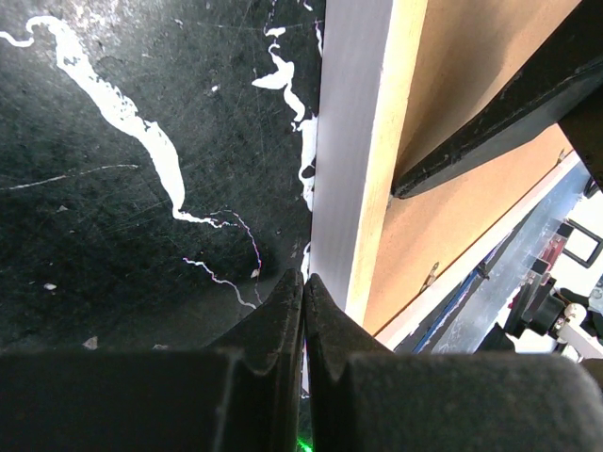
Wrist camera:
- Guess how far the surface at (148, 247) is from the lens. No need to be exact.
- I'd say 10 cm.
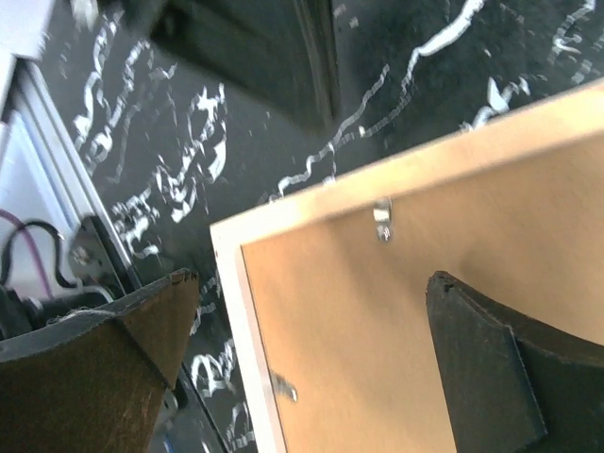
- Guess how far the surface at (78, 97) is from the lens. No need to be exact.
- I'd say 39 cm.
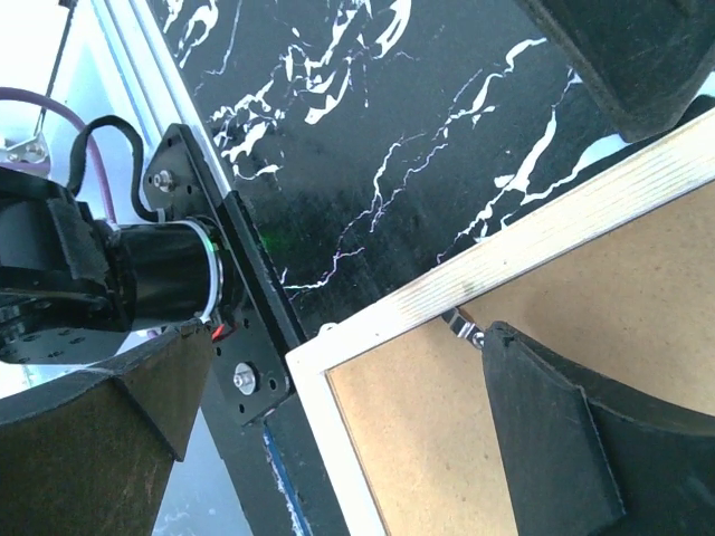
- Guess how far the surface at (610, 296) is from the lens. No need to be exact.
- I'd say 15 cm.
